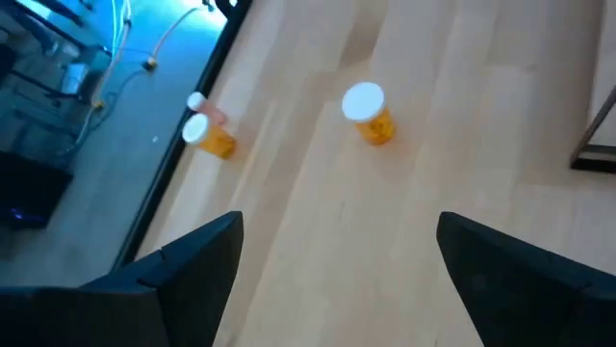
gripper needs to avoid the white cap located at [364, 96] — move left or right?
left
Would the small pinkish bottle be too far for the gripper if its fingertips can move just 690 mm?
no
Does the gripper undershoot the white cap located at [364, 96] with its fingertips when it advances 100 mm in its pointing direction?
yes
